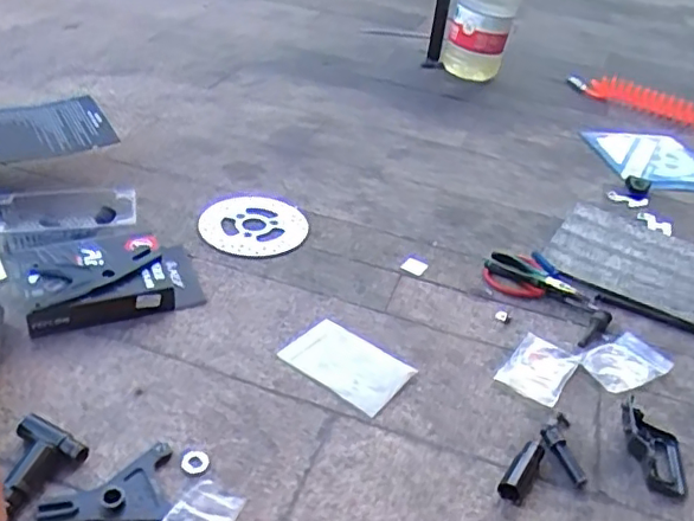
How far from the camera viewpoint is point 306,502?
67.4 cm

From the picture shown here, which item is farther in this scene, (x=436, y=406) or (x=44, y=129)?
(x=44, y=129)

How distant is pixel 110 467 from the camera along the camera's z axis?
679 mm

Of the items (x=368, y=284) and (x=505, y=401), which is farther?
(x=368, y=284)

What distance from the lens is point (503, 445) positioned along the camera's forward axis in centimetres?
75.8

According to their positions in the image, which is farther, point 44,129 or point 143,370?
point 44,129

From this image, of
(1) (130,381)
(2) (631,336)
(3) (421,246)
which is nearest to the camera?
(1) (130,381)

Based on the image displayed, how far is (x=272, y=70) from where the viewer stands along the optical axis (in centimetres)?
146.2

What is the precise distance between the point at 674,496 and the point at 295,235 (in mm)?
614

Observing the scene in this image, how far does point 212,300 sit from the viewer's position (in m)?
0.900

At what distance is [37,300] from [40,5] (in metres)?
1.269

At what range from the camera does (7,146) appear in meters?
1.015

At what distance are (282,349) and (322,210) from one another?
33.5cm

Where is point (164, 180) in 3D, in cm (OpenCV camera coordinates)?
(-30.4, -13.3, 110.6)

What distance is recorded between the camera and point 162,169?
3.695ft

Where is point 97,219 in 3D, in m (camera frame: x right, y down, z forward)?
(-0.363, -0.060, 0.969)

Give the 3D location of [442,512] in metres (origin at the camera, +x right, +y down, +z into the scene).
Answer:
(0.099, 0.261, 0.688)

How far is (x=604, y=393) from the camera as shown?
841 mm

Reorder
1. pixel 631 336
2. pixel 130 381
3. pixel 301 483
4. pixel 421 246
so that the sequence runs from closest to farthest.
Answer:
pixel 301 483 → pixel 130 381 → pixel 631 336 → pixel 421 246

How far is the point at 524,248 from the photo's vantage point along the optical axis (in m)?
1.107

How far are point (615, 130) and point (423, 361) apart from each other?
1.019 metres

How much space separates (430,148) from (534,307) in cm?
45.8

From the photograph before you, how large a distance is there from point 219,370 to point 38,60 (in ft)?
3.321
